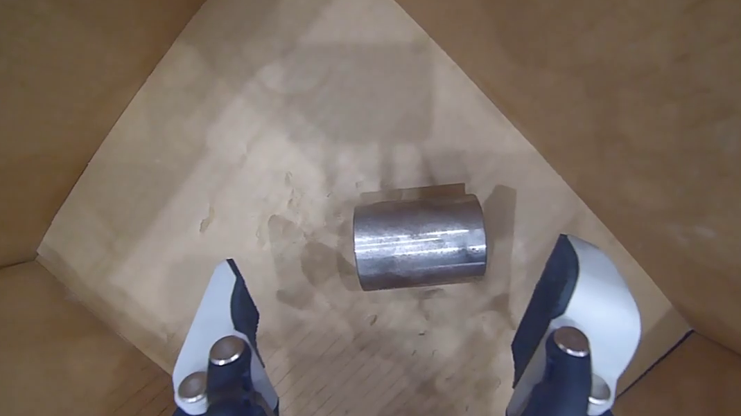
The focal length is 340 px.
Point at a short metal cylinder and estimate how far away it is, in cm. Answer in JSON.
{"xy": [419, 239], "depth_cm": 13.0}
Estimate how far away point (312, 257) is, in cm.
16.7
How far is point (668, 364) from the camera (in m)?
0.172
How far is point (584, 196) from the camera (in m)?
0.154
